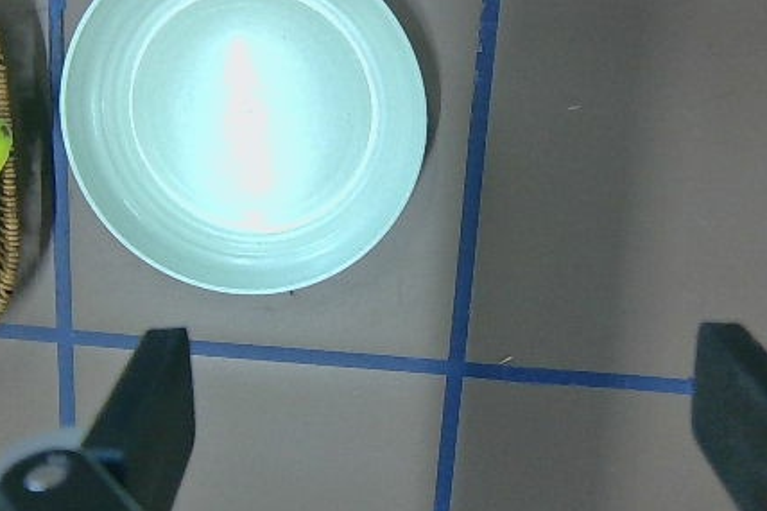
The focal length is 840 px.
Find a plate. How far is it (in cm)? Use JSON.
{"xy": [246, 101], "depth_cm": 46.0}
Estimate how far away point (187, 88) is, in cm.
46.0
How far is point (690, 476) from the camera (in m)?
0.510
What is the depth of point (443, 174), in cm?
47.2
